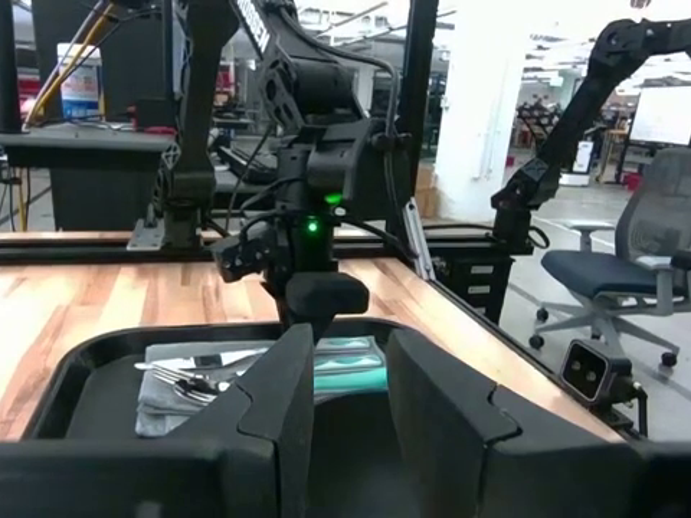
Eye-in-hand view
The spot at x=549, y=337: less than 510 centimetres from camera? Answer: Yep.
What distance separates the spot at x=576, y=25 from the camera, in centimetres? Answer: 461.1
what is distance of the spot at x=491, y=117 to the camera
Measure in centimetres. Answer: 384.5
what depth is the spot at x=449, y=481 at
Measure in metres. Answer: 0.072
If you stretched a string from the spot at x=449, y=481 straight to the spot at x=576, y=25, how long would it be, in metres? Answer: 5.521
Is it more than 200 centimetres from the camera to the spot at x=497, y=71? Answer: Yep.
